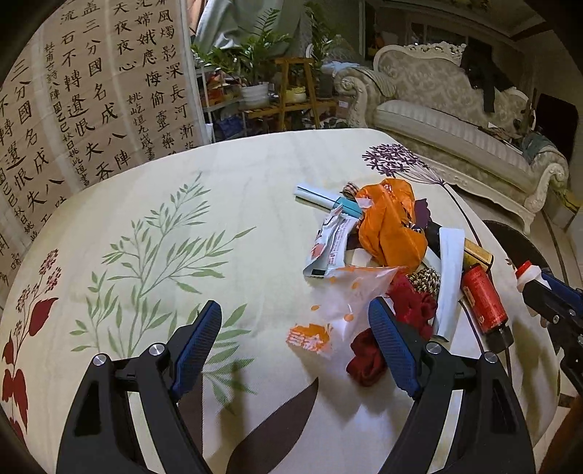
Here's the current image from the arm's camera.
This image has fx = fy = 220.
Q1. Please determine how far apart the surface at (239, 266) and the surface at (299, 54) are. [centimetres]
A1. 169.5

Q2. distance camera the surface at (239, 266)
[centimetres]
A2. 17.1

Q3. Let me check the distance from the surface at (185, 419) to the surface at (156, 297). [centimetres]
A3. 9.8

Q4. How far does the surface at (185, 419) lie from the point of view of this shot, in centimetres?
A4. 9.2

Q5. Camera-wise, the surface at (299, 54) or the surface at (341, 314), which is closer?
A5. surface at (341, 314)

Q6. How far is the surface at (482, 265) away from the surface at (421, 349), in centimetres?
A6. 12.6

